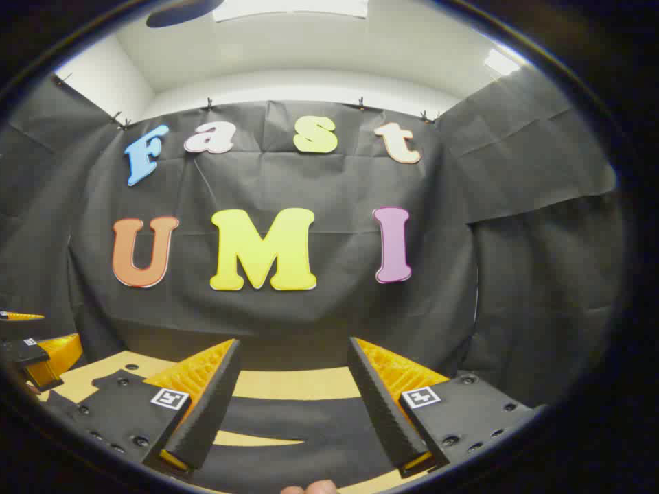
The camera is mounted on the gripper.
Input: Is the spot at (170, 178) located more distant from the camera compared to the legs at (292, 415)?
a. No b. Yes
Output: b. Yes
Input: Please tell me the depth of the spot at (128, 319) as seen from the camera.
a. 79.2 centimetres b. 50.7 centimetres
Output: b. 50.7 centimetres
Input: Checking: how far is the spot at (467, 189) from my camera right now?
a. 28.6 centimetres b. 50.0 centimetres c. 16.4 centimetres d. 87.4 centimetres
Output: d. 87.4 centimetres
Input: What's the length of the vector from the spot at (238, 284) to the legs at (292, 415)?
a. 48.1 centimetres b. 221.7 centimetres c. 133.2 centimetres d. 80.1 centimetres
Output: a. 48.1 centimetres
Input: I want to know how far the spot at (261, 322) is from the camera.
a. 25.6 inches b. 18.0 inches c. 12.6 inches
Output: a. 25.6 inches
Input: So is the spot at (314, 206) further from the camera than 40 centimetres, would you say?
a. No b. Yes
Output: b. Yes
